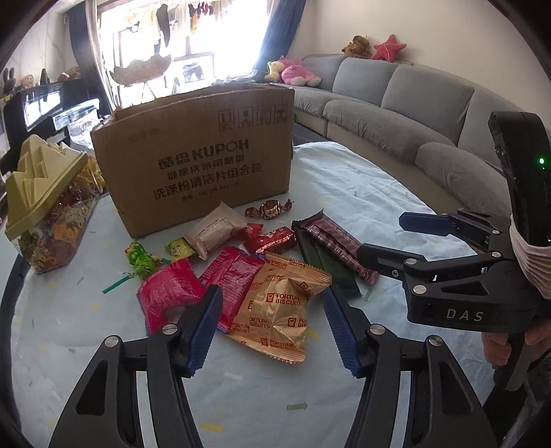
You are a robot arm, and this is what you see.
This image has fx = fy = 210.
If the arm must approach the green packet at (316, 255) from the side without crossing over the beige packet at (220, 224) in the image, should it come from the right or left? Right.
If an object sitting exactly at the photo's centre swapped places with the cardboard box at (175, 156), which way would the cardboard box at (175, 156) move, left or right? Right.
Of right or left, which half of the picture contains the part of the cardboard box at (175, 156)? Left.
